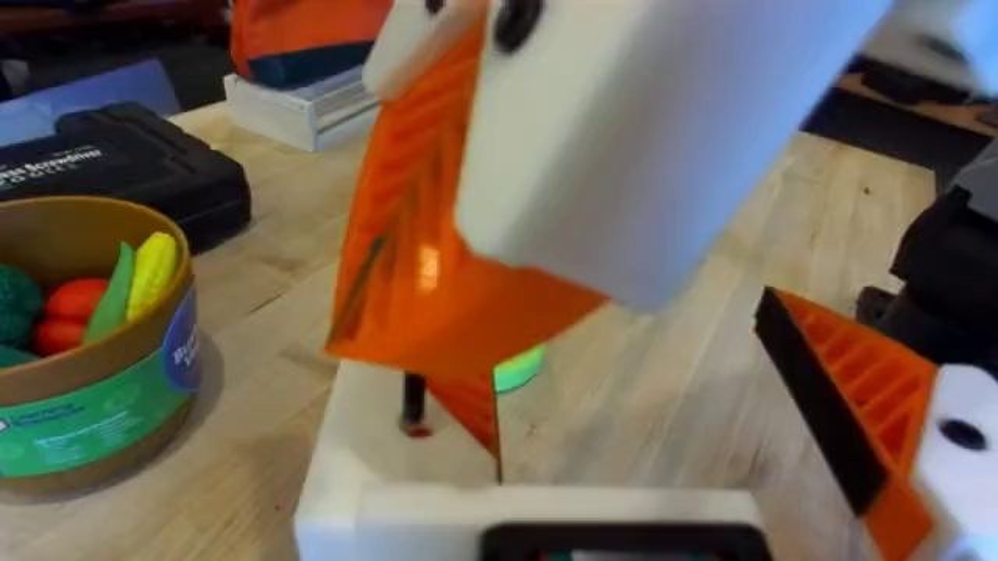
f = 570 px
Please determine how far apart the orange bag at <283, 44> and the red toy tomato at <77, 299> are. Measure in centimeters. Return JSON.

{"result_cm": 36.8}

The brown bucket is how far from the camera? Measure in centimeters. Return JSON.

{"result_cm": 25.0}

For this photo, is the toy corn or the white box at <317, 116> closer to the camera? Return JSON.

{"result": "toy corn"}

